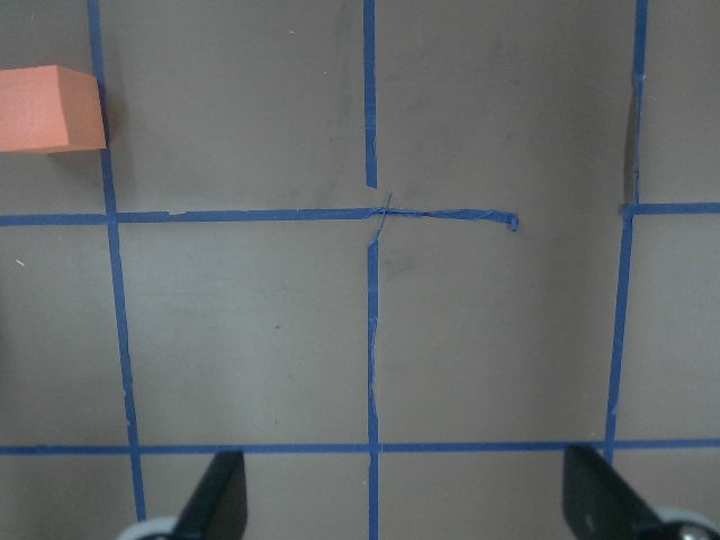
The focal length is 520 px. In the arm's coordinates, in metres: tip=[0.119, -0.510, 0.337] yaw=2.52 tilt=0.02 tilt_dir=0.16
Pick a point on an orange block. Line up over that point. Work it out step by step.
Orange block: pixel (48, 101)
Spot straight below the gripper: (380, 285)
Offset right in the image ~ -0.266 m
Offset up in the image ~ 0.166 m
Image right, in the arm's axes = (cos(yaw), sin(yaw)) = (cos(2.52), sin(2.52)) = (-0.813, 0.582)
Image up, in the arm's axes = (-sin(yaw), cos(yaw)) = (-0.582, -0.813)
Move = offset right * image right + offset up * image up = -0.266 * (-0.813, 0.582) + 0.166 * (-0.582, -0.813) = (0.120, -0.290) m
Target = tip + move = (0.119, -0.510) + (0.120, -0.290) = (0.239, -0.800) m
Length of the move = sqrt(0.120**2 + (-0.290)**2) = 0.314 m
Lined up to begin with (within 0.02 m)? 0.314 >= 0.02, so no
